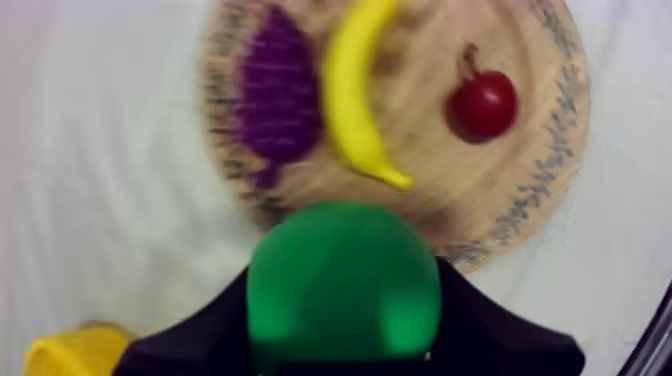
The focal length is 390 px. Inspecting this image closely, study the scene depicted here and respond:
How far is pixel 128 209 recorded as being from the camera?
35.5cm

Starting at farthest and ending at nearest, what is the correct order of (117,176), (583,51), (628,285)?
1. (117,176)
2. (628,285)
3. (583,51)

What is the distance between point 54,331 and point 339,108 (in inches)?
18.93

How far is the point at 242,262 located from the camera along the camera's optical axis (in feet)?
1.113

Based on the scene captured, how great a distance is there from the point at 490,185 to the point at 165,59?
312mm

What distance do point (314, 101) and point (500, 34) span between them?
161 mm

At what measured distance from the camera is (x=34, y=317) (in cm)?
40.6

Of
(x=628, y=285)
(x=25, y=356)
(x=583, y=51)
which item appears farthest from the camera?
(x=25, y=356)

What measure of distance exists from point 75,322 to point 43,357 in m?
0.091

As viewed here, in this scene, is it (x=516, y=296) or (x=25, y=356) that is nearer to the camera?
(x=516, y=296)

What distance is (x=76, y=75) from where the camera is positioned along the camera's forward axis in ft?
1.145

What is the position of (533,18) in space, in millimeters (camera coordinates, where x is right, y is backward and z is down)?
(161, -262, -141)

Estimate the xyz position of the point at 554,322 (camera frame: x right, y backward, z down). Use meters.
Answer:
(0.198, -0.295, 0.119)

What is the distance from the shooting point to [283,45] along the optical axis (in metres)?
0.263

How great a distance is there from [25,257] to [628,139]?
0.706m

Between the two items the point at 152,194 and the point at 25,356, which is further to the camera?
the point at 25,356

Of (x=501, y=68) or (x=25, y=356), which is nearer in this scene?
(x=501, y=68)

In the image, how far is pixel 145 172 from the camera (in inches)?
13.64

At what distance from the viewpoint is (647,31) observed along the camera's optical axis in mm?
248

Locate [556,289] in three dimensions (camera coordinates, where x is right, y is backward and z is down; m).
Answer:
(0.194, -0.292, 0.086)

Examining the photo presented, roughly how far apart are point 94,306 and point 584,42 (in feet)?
1.892

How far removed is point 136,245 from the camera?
0.358 meters

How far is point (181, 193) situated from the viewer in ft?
1.122
